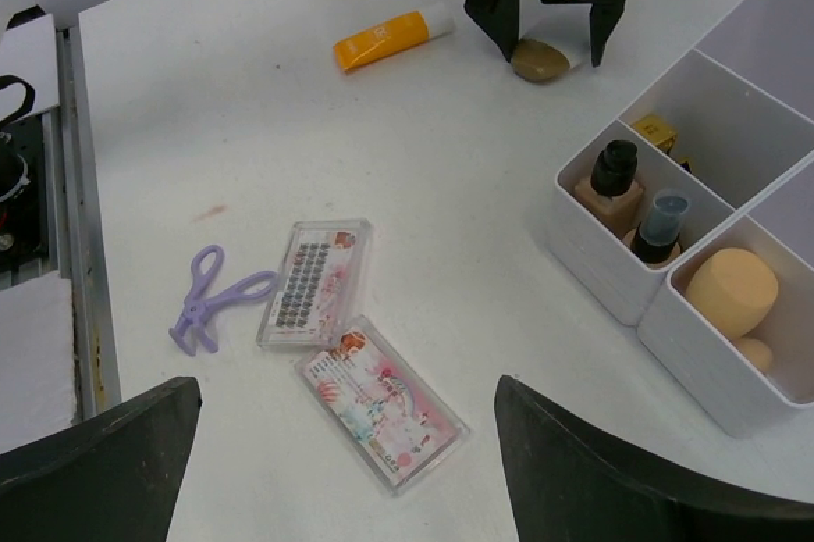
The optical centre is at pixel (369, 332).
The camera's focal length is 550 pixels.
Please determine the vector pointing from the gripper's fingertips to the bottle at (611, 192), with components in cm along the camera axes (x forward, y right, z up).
[17.7, 15.2, 10.1]
